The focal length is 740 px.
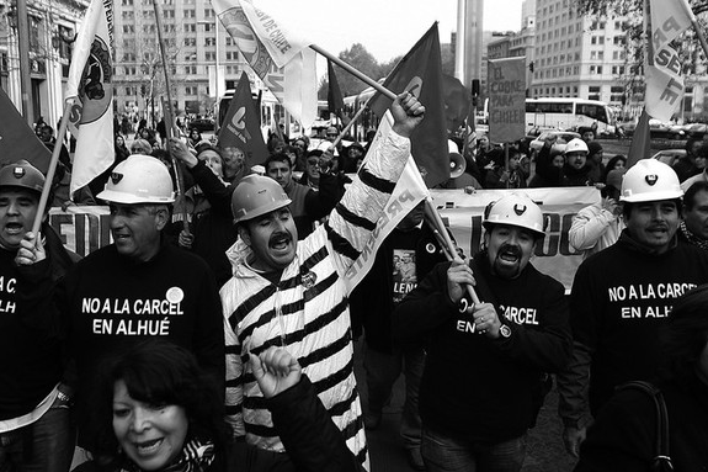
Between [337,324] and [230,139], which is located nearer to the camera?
[337,324]

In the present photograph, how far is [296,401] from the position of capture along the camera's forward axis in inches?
71.2

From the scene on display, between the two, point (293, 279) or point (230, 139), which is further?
point (230, 139)

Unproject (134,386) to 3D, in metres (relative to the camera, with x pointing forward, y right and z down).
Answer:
(1.84, -0.54, 0.37)

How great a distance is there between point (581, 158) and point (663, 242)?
15.6 ft

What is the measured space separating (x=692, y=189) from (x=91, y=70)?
342 centimetres

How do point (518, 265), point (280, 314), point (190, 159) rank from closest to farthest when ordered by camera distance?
point (280, 314), point (518, 265), point (190, 159)

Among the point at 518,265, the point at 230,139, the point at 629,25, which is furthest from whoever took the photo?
the point at 629,25

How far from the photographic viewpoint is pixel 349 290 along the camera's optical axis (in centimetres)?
331

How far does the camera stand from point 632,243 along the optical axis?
341 cm

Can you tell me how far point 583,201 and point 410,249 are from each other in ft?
10.4

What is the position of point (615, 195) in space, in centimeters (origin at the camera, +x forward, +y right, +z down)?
(586, 208, -32)

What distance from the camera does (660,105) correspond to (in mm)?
4510

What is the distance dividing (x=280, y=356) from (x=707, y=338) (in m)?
1.19

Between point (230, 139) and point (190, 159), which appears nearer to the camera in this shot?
point (190, 159)

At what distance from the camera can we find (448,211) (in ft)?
23.6

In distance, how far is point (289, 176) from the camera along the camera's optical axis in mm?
6298

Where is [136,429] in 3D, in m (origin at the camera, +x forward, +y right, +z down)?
(1.81, -0.53, 0.47)

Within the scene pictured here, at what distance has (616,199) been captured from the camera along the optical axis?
18.2 feet

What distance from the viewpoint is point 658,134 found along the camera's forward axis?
47.9m

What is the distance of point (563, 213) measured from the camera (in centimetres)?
722

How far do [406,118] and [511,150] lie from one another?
12.5m

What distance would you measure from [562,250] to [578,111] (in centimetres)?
5116
